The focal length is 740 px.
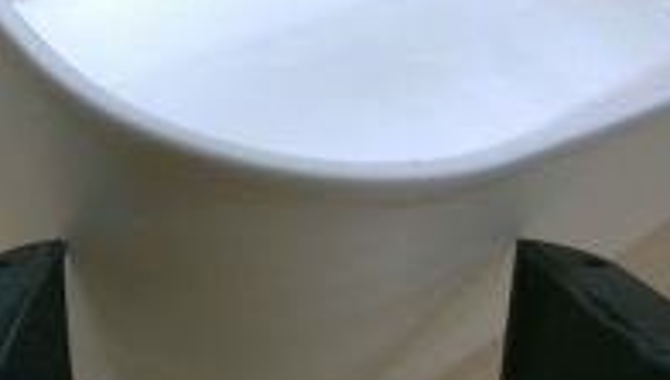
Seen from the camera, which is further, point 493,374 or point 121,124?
point 493,374

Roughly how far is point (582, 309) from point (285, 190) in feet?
0.123

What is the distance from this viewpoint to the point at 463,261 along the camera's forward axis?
3.84 inches

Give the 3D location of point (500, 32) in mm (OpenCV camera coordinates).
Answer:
(55, -54, 269)

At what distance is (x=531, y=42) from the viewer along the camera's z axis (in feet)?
0.883

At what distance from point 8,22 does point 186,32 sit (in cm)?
16.3

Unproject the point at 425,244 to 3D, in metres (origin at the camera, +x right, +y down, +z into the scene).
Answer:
(0.010, 0.006, 0.087)

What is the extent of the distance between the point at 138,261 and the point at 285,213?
0.066 ft

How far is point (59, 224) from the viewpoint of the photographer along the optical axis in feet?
0.289

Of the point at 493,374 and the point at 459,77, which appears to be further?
the point at 459,77

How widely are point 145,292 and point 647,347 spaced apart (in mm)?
53

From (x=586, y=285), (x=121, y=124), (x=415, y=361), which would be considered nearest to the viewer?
(x=121, y=124)

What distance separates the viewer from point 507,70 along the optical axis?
25.7cm

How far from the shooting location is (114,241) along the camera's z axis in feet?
0.263

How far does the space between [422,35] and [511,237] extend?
16.6cm

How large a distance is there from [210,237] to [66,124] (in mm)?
18

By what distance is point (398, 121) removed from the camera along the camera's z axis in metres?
0.227

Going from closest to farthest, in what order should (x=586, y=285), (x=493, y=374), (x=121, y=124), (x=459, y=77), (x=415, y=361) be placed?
(x=121, y=124) → (x=586, y=285) → (x=415, y=361) → (x=493, y=374) → (x=459, y=77)

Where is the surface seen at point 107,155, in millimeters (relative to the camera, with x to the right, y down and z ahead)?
(-22, -3, 71)

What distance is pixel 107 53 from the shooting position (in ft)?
0.717

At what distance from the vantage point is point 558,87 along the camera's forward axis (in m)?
0.256

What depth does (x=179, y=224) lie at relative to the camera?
74 mm

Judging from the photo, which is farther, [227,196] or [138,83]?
[138,83]
